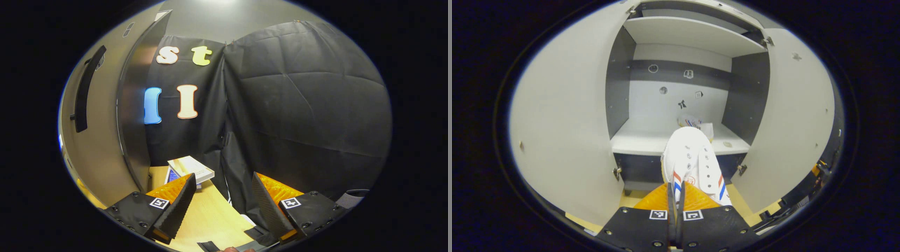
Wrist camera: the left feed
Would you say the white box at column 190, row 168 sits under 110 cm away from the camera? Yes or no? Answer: Yes
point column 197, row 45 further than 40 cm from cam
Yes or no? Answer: Yes
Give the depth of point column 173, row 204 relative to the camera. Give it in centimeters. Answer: Approximately 6.6 cm.
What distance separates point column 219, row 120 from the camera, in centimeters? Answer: The depth is 90.4 cm.
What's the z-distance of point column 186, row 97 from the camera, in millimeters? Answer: I'd estimate 760 mm.
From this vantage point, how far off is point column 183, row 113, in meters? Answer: Point column 183, row 113 sits about 0.763 m away.
